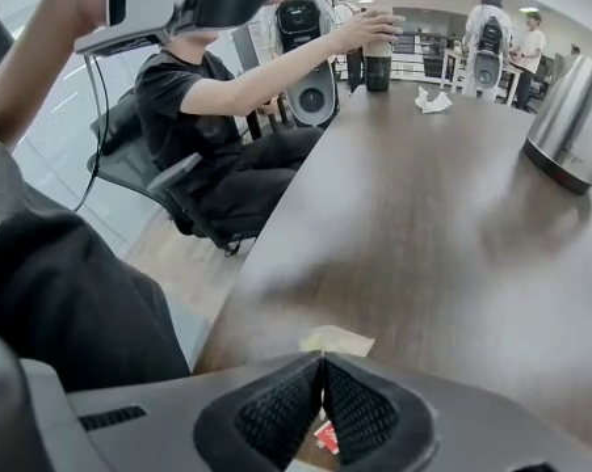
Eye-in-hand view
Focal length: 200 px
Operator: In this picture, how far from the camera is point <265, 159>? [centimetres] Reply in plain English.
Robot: Point <265, 159> sits 74.2 cm from the camera.
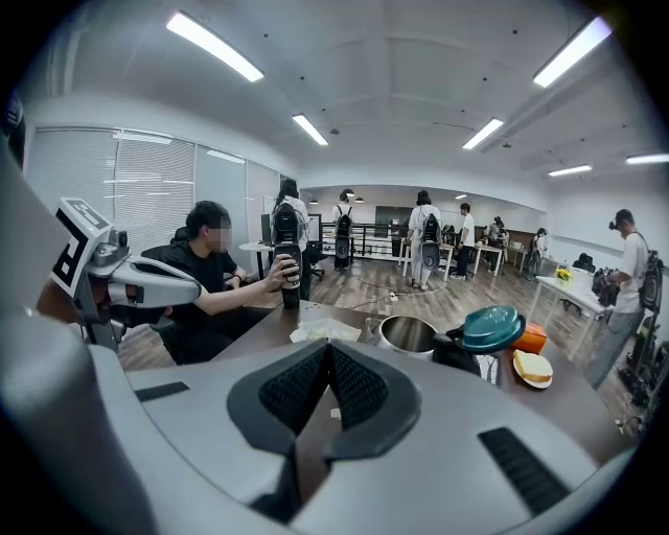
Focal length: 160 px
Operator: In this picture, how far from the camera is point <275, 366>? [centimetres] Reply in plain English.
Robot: Point <275, 366> sits 6.5 cm from the camera.
